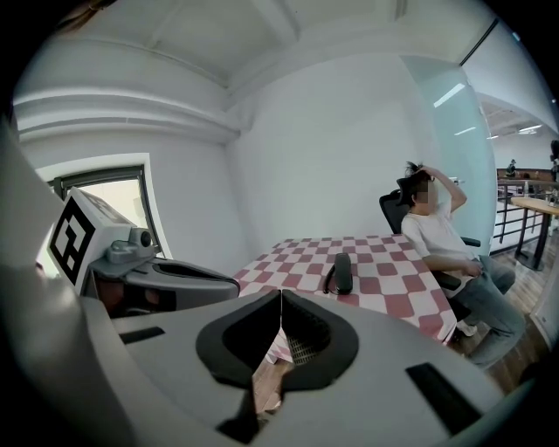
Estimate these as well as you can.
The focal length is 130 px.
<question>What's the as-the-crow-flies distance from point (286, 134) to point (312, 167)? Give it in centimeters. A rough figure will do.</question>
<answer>Best guess: 47 centimeters.</answer>
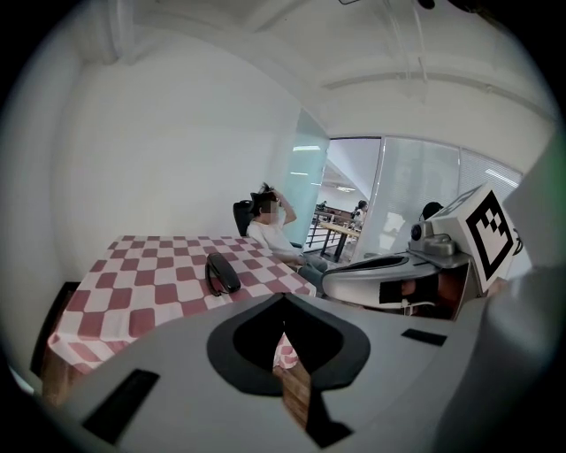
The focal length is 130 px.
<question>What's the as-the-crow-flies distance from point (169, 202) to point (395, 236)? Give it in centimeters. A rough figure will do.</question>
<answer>Best guess: 251 centimeters.</answer>
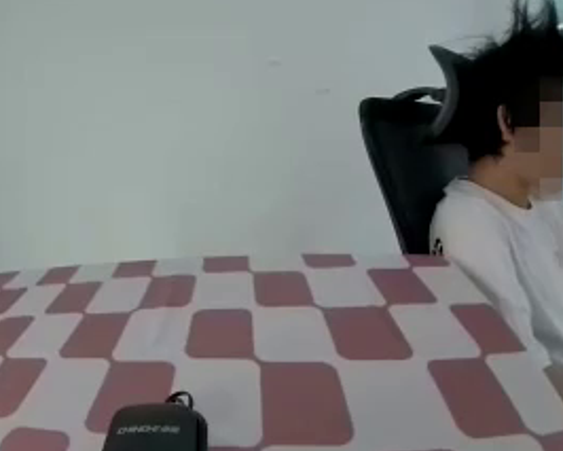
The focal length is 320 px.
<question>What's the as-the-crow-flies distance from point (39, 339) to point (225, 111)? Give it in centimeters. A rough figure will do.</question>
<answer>Best guess: 79 centimeters.</answer>
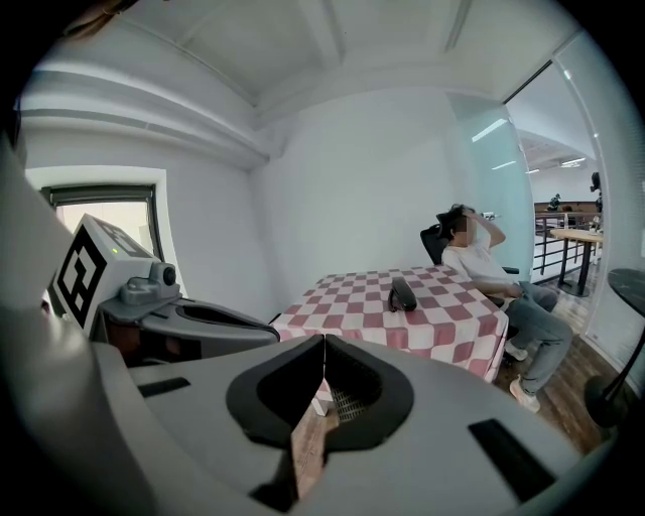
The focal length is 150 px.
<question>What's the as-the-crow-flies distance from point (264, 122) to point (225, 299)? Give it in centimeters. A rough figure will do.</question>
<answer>Best guess: 210 centimeters.</answer>
